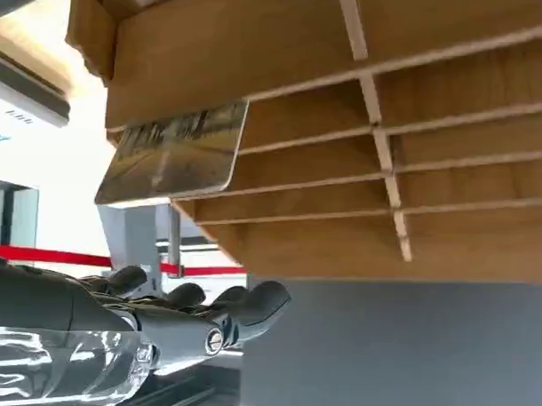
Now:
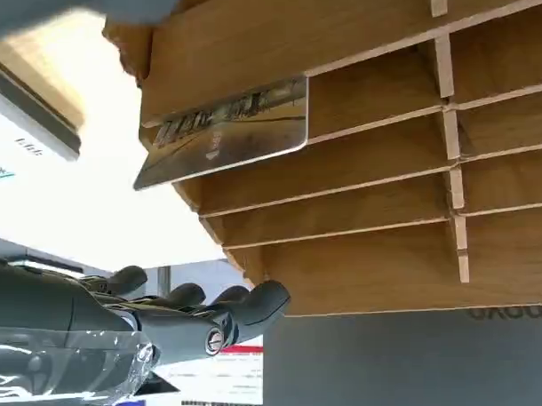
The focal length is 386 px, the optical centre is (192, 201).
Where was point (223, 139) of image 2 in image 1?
[168, 162]
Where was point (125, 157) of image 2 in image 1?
hidden
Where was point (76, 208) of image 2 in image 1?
[76, 159]
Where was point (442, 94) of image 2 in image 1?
[371, 120]
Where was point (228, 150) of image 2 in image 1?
[170, 177]
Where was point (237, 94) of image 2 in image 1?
[188, 110]
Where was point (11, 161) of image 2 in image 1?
[5, 128]
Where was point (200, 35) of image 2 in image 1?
[160, 41]
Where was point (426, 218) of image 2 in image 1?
[372, 209]
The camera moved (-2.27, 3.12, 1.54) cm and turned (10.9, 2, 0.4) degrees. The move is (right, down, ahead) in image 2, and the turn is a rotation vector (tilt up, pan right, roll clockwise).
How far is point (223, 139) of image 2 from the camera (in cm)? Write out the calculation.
Match in image 1: (168, 162)
Lens distortion: small
Corrected for the turn = (168, 162) rotated by (-10.9, -2, -0.4) degrees = (154, 236)
Disparity in y = 236 - 139 = 97 px
Pixels from centre = 236 - 201 = 35 px
Depth = (focal length * move down - pixels from centre * move ahead) / disparity = (386 * 3.12 - 35 * 1.54) / 97 = (1204.32 - 53.9) / 97 = 1150.42 / 97 = 11.9 cm
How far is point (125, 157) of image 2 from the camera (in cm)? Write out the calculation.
Match in image 1: hidden, so can't triangulate
Depth ≈ 34.3 cm
